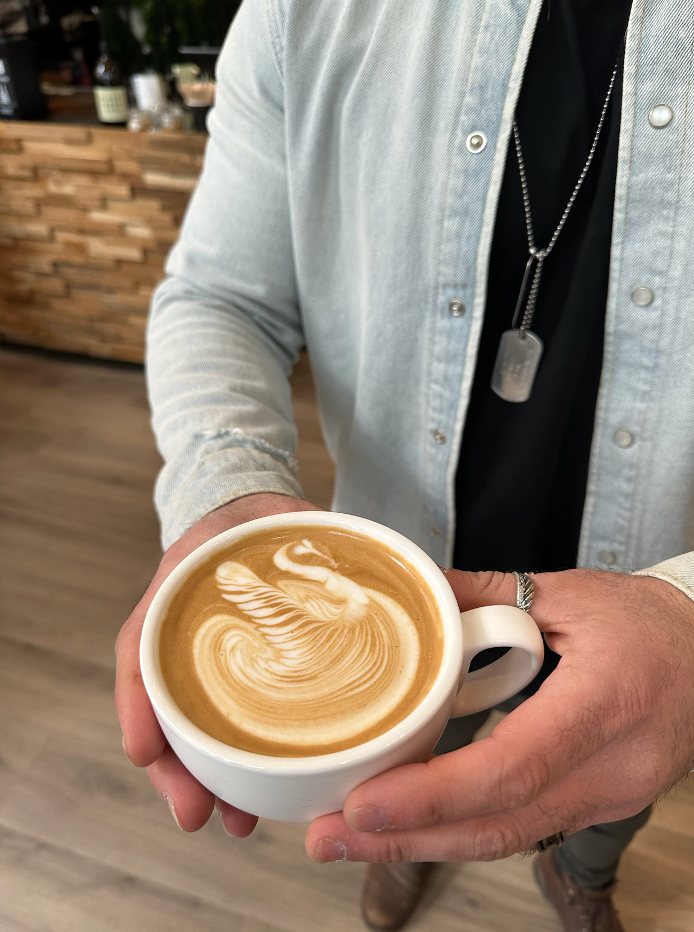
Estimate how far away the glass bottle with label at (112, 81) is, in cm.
231.4
